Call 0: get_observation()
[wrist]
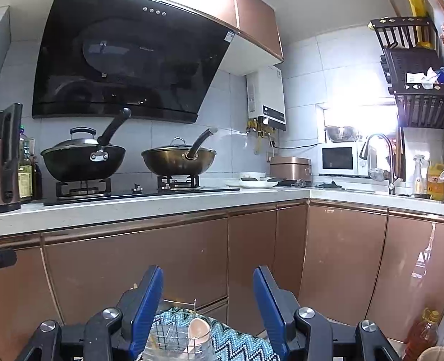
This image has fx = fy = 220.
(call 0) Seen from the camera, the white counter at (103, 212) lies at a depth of 45.7 centimetres.
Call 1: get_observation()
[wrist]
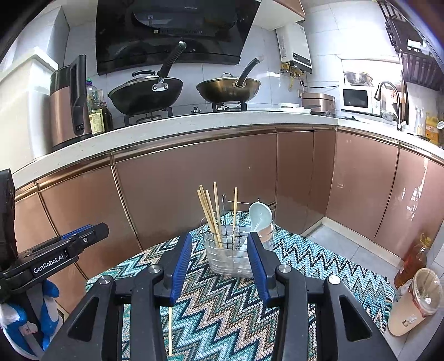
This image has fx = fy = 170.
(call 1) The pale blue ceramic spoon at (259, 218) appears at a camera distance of 30.8 centimetres.
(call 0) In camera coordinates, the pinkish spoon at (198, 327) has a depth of 33.0 centimetres.
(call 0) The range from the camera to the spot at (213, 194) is 68.4 centimetres.
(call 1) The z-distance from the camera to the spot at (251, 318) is 25.6 centimetres.
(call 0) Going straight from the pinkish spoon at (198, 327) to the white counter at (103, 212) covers 32.9 centimetres.
